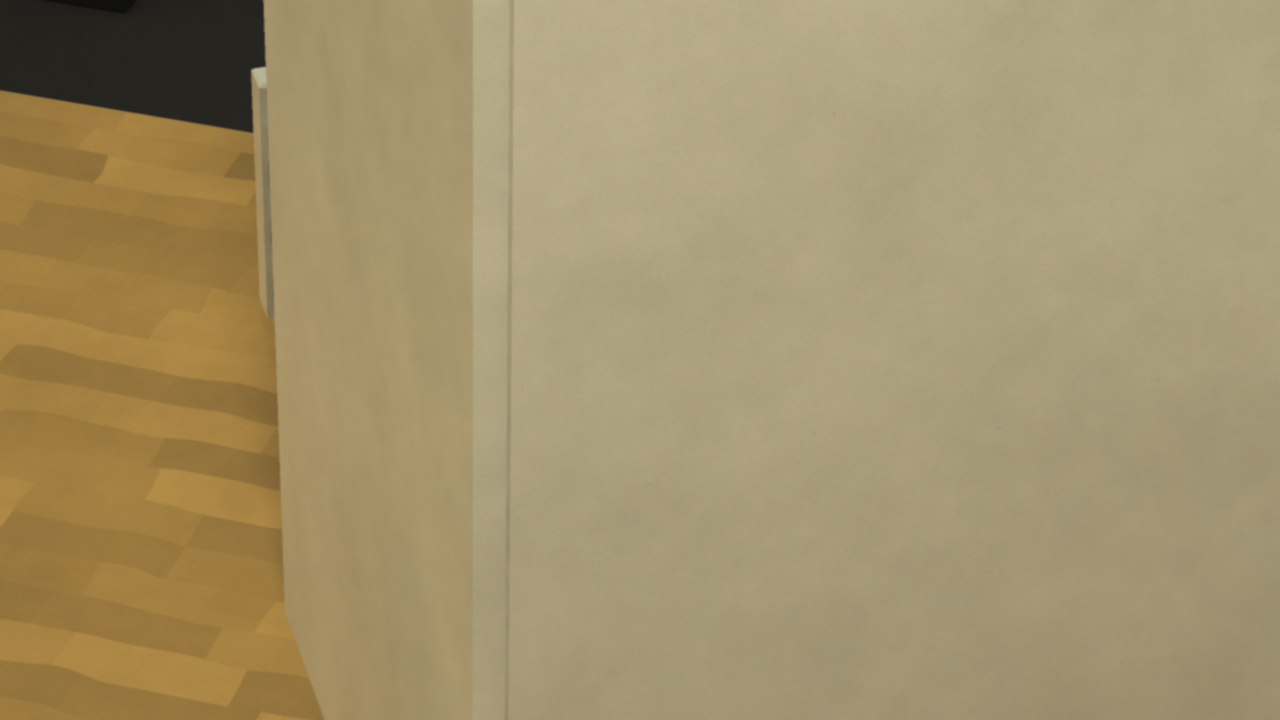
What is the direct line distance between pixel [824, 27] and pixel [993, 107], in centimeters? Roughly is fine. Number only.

5

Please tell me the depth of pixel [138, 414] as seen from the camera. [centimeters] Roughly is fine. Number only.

127

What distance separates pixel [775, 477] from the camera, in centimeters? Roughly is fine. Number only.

91

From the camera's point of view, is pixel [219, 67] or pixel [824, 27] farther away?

pixel [219, 67]

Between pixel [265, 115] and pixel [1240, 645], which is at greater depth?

pixel [265, 115]

